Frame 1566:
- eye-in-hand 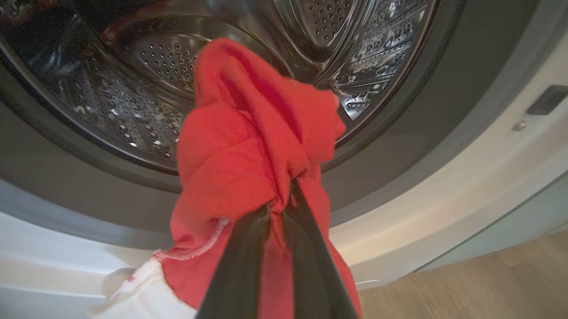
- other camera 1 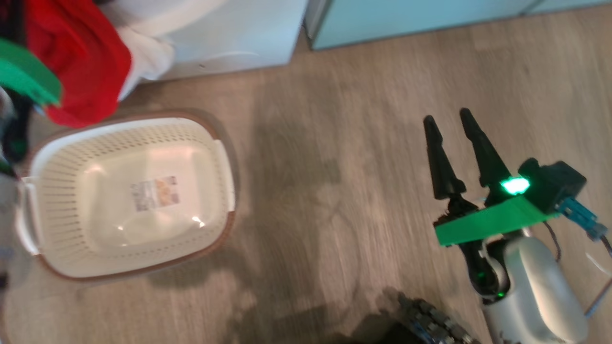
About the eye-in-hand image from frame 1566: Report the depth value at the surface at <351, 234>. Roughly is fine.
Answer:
243 millimetres
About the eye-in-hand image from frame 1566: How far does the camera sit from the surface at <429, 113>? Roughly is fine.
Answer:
152 millimetres
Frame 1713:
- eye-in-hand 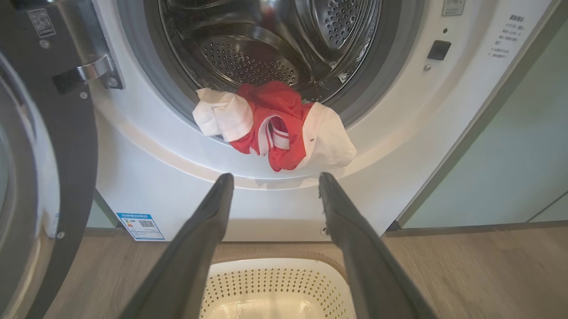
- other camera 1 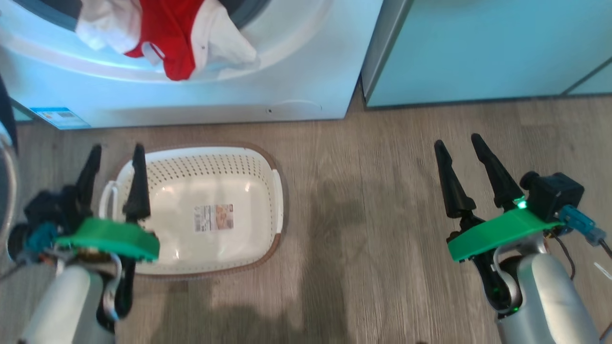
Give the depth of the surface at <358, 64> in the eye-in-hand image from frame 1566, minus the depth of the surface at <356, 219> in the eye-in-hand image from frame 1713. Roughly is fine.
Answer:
324 millimetres
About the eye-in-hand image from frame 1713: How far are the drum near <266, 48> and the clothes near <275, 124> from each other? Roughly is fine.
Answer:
403 millimetres
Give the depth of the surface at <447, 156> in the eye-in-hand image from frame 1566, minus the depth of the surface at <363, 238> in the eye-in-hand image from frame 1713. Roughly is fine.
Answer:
86 millimetres
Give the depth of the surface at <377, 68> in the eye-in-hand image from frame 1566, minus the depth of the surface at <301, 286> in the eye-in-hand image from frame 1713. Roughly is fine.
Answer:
-97 millimetres
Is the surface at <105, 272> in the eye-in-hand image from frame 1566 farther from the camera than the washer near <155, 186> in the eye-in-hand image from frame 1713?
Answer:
no
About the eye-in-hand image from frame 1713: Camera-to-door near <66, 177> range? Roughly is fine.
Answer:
230 millimetres
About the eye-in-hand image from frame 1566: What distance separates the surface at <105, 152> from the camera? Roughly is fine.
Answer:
202 millimetres
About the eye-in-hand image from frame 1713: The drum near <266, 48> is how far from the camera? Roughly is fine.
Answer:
594 millimetres
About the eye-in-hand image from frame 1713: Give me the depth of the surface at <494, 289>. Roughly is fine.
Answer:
523 millimetres
